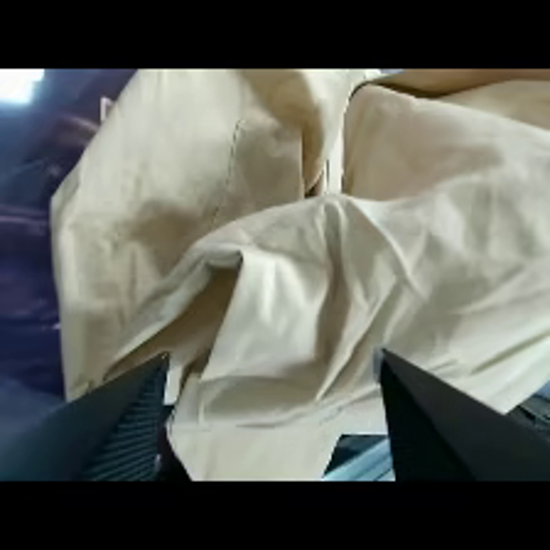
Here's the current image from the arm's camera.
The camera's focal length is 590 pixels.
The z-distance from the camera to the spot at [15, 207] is 24.5 centimetres.
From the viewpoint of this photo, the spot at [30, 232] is 25.1 centimetres away.
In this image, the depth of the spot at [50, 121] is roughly 25.7 centimetres.
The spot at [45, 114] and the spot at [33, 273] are 6.9 centimetres apart.
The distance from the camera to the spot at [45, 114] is 25.5 centimetres.
